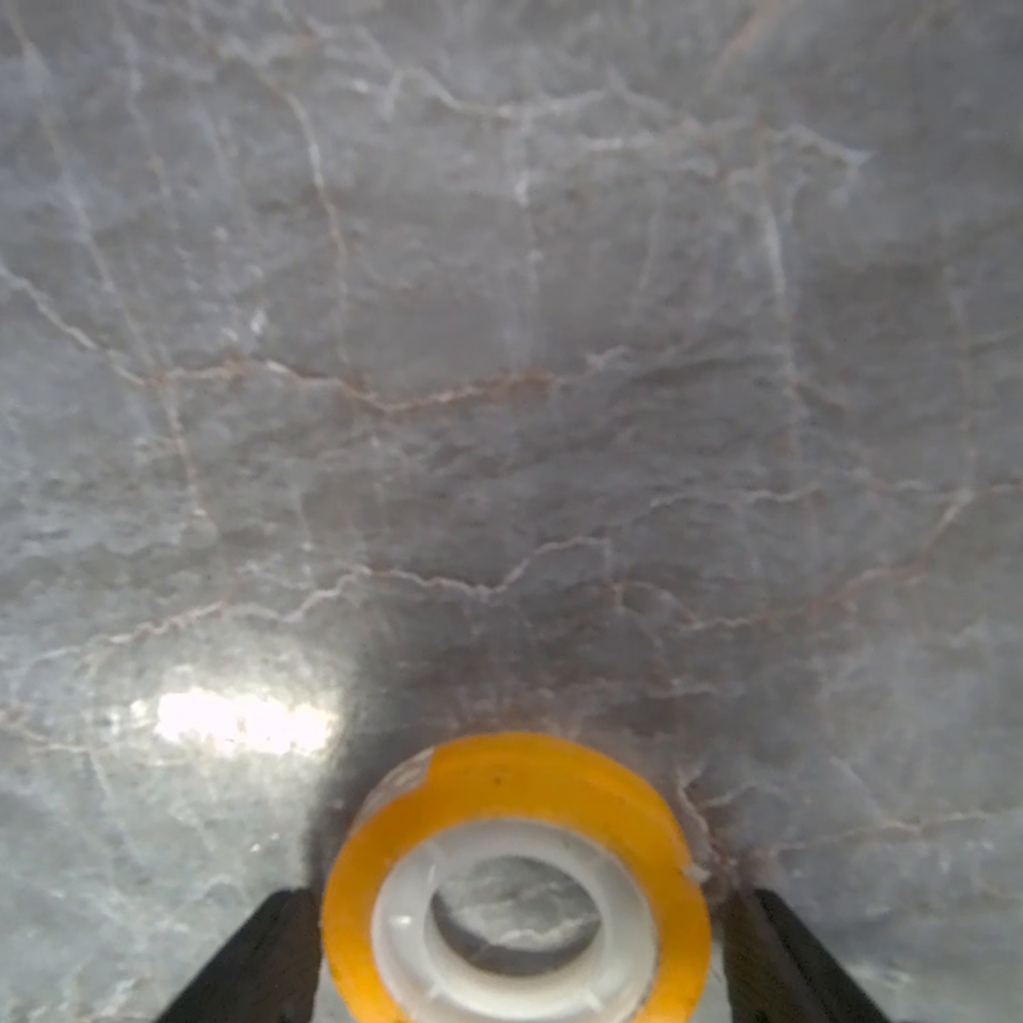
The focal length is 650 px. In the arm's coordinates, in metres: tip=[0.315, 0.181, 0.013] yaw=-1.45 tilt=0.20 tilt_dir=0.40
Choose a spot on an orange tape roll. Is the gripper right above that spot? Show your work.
Orange tape roll: at (513, 794)
Going straight down, the gripper lands at: (518, 916)
Gap right in the image: about 0.000 m
Gap up in the image: about 0.025 m
Image right, in the arm's axes = (cos(yaw), sin(yaw)) = (cos(-1.45), sin(-1.45)) = (0.121, -0.993)
Image up, in the arm's axes = (-sin(yaw), cos(yaw)) = (0.993, 0.121)
Move = gap right * image right + gap up * image up = 0.000 * (0.121, -0.993) + 0.025 * (0.993, 0.121) = (0.025, 0.003) m
Goal = tip + move = (0.315, 0.181) + (0.025, 0.003) = (0.340, 0.184) m
Length of the move = sqrt(0.025^2 + 0.003^2) = 0.025 m
Lined up (within 0.02 m)? 0.025 >= 0.02, so no
